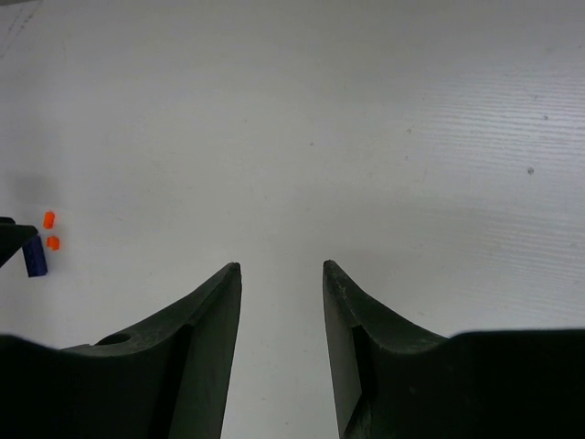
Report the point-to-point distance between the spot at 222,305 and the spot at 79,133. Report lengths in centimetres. 46.9 cm.
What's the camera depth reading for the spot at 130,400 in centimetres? 5.4 cm.
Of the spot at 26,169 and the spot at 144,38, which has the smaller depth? The spot at 144,38.
